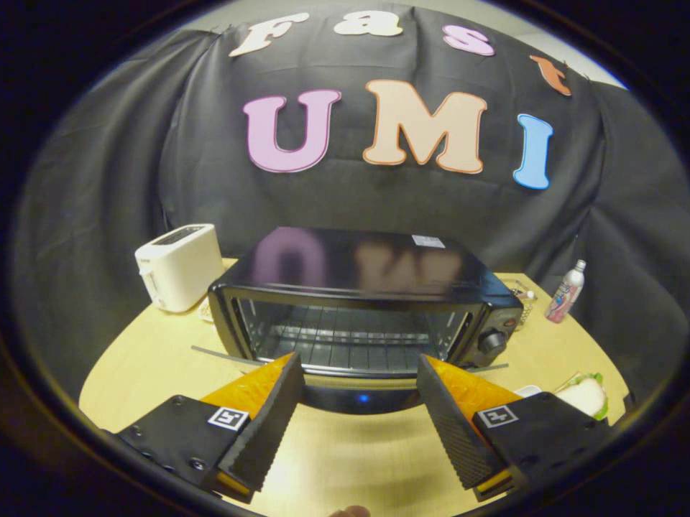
Input: What's the range from the camera to the spot at pixel (490, 147)? Round it.
Output: It's about 53 cm away.
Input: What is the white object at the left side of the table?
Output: A toaster
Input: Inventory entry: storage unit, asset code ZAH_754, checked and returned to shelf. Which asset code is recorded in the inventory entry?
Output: The recorded asset code is ZAH_754.
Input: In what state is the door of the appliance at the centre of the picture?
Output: Open
Input: Is the white pop-up toaster located at (178, 266) or is the black toaster oven located at (366, 287) the farther one from the camera?
Output: The white pop-up toaster is more distant.
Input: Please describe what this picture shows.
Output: A wide-angle view shows two gripper jaws in front of a black toaster oven on a light wooden table, with a white toaster, a bottle and some food nearby and colourful letters on a dark curtain behind.
